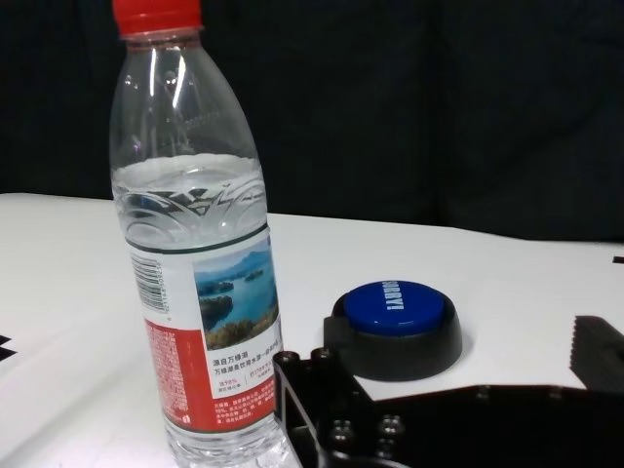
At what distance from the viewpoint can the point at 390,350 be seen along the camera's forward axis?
1.143 ft

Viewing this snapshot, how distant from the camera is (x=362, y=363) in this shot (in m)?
0.358

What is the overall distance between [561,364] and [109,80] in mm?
548

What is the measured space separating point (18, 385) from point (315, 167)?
14.07 inches

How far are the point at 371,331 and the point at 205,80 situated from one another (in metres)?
0.187

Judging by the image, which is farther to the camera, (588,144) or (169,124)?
(588,144)

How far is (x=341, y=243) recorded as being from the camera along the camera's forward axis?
579 mm

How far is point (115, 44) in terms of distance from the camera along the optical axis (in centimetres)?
63.9

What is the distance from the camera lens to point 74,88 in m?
0.687

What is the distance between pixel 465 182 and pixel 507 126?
0.229 feet

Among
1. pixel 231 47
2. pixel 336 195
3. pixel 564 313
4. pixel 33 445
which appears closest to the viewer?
pixel 33 445

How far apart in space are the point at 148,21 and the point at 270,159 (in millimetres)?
426

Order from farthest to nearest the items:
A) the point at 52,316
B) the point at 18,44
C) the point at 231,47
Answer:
the point at 18,44 > the point at 231,47 > the point at 52,316

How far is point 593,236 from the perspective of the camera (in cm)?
53.2

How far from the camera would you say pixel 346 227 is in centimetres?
61.9

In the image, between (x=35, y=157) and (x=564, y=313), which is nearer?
(x=564, y=313)

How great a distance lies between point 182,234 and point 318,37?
38.9 centimetres

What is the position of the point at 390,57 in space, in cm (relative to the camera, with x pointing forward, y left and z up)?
(56.0, -6.6, 17.5)

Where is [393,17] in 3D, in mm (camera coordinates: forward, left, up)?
(544, -66, 206)

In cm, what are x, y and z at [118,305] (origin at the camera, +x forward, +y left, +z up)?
(48.0, 16.4, -5.1)

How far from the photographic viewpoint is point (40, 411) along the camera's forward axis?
13.76 inches

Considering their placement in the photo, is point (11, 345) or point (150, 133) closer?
point (150, 133)

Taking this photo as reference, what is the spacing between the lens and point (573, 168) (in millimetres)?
516
